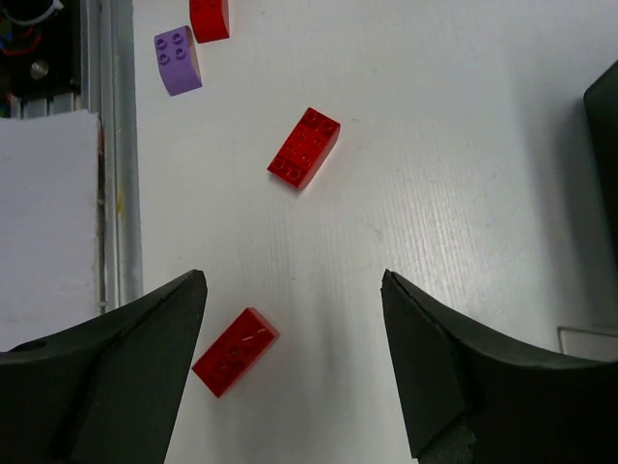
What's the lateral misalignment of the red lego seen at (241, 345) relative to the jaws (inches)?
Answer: 1.8 in to the left.
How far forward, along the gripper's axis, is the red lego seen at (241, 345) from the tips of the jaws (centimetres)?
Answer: ~3.6 cm.
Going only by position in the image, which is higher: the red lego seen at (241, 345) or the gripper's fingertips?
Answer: The gripper's fingertips.
